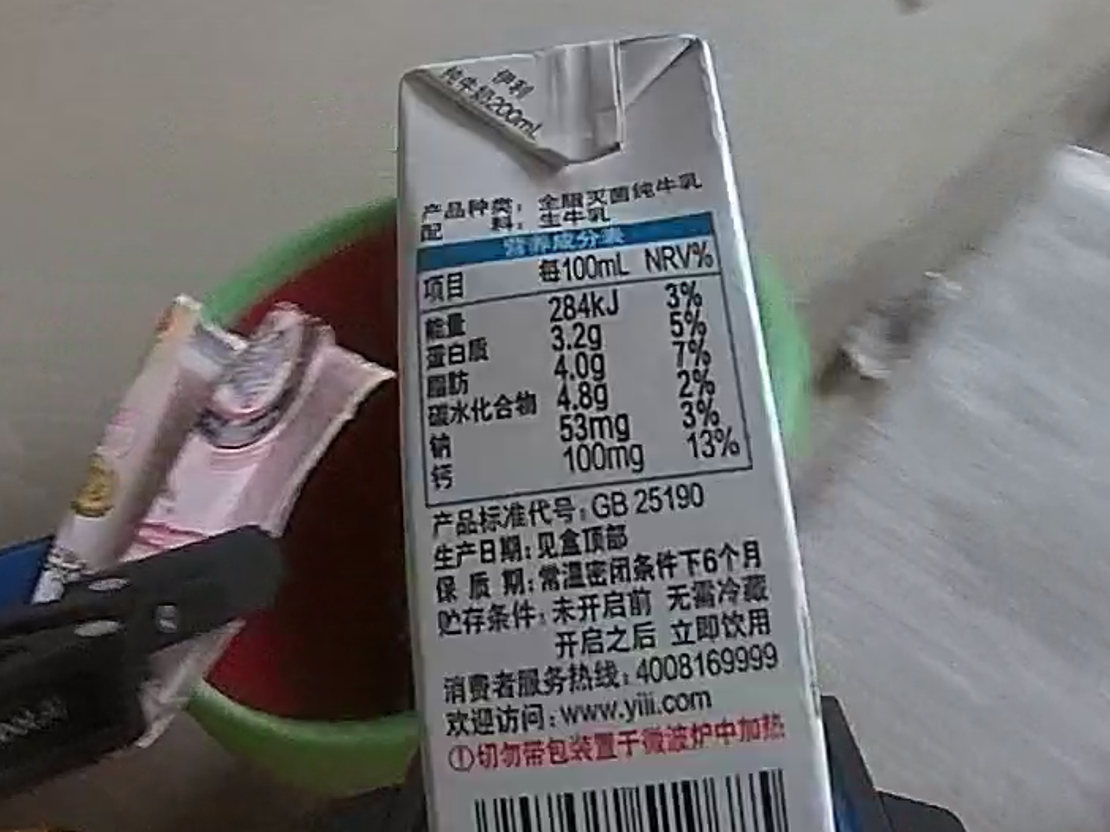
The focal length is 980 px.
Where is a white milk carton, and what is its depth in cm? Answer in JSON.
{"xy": [601, 543], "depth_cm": 9.1}
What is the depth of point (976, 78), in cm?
78.2
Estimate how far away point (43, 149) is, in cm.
35.5
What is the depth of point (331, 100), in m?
0.439
